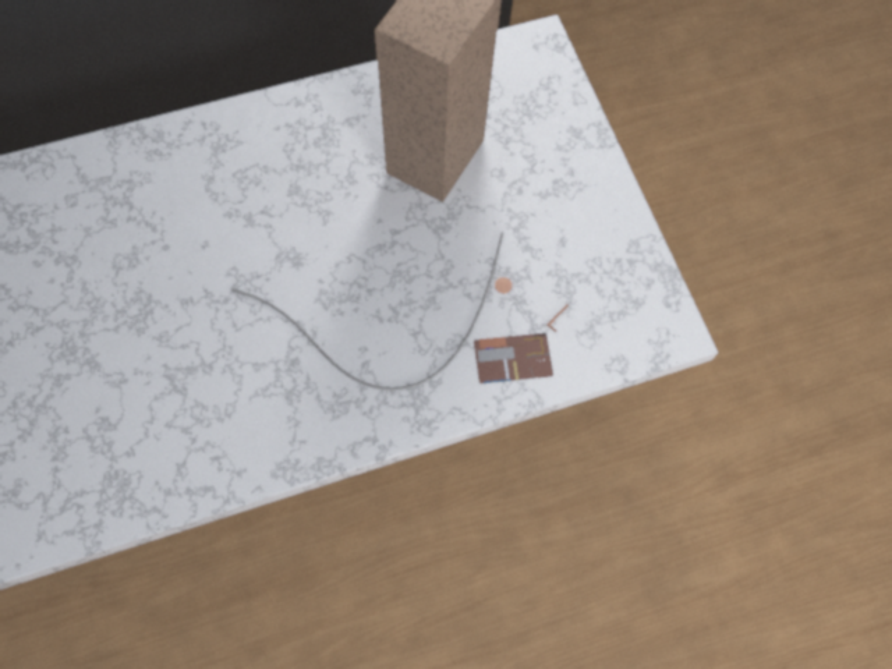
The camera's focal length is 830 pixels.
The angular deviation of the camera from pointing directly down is 21°.
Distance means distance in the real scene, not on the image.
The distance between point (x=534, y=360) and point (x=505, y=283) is 3.9 inches.
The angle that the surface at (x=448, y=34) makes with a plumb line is 90°.
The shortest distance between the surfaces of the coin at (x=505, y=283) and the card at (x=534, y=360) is 2.1 inches.
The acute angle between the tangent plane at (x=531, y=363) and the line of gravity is 90°.
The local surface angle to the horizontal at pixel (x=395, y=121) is 90°.
